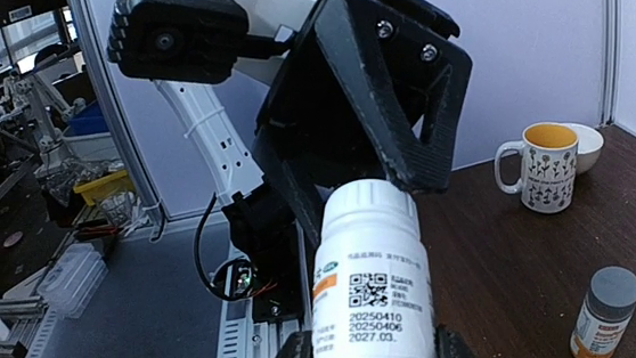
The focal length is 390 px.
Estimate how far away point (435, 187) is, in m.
0.108
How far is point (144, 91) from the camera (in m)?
0.598
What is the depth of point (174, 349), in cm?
41.9
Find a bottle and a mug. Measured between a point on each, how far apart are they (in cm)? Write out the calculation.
Bottle: pixel (372, 292), depth ≈ 8.3 cm
Mug: pixel (537, 184), depth ≈ 53.4 cm
Offset across the image ≈ 24.9 cm
Depth offset = 53.4 - 8.3 = 45.1 cm
Total distance = √(offset across the image² + depth offset²) = √(24.9² + 45.1²) = 51.5 cm
